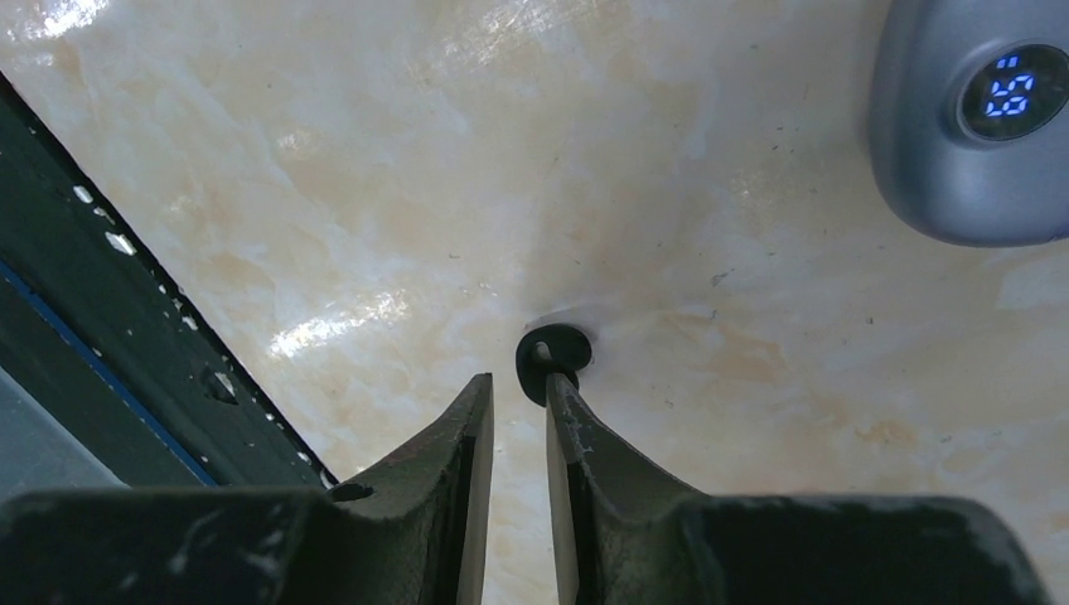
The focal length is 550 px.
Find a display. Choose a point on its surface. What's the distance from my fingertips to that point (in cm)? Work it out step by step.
Where the fingertips would meet: pixel (520, 381), depth ≈ 14.9 cm
Display: pixel (1015, 95), depth ≈ 8.7 cm
Forward = object depth − fingertip depth = 8.7 − 14.9 = -6.2 cm
Right of the fingertips ≈ 8.2 cm
Down from the fingertips ≈ -5.5 cm
Straight-line distance = √(forward² + right² + down²) = √((-6.2)² + 8.2² + (-5.5)²) = 11.7 cm
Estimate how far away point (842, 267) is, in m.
0.136
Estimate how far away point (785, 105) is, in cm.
12.0
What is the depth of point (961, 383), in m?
0.145
